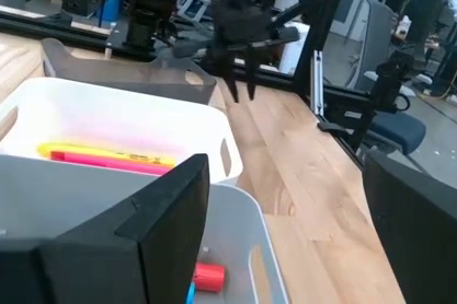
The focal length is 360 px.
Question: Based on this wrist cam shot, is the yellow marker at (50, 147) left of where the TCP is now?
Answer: Yes.

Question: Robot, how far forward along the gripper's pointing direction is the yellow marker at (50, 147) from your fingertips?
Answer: 9.1 inches.

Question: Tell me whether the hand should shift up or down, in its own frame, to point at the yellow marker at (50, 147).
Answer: Down.

